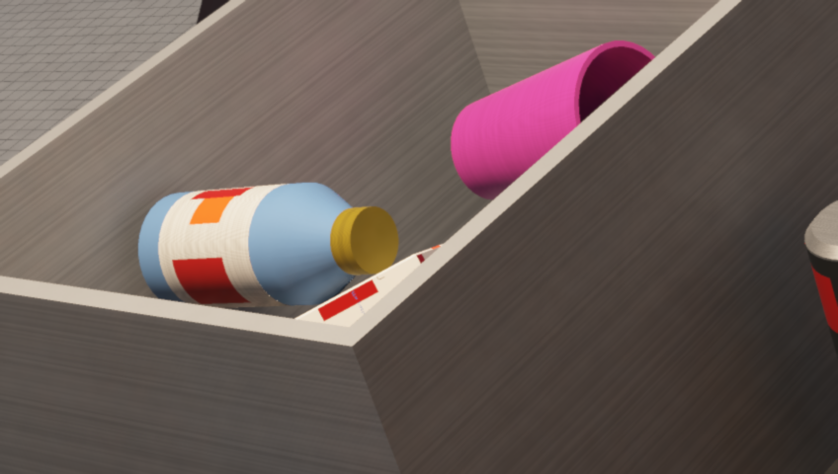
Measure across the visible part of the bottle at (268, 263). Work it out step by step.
Real size ≈ 5.5 cm
Edges: (265, 185), (271, 306)
Size in the image = √((271 − 265)² + (306 − 185)²) = 121 px
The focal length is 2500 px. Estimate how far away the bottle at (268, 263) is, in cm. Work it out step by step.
Depth = focal length × real size ÷ size in the image = 2500 × 5.5 ÷ 121 = 113.6 cm
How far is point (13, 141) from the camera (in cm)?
398.7
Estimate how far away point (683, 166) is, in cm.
101.8
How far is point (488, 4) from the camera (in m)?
1.330
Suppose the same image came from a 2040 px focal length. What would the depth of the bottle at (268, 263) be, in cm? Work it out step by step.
Depth = focal length × real size ÷ size in the image = 2040 × 5.5 ÷ 121 = 92.7 cm
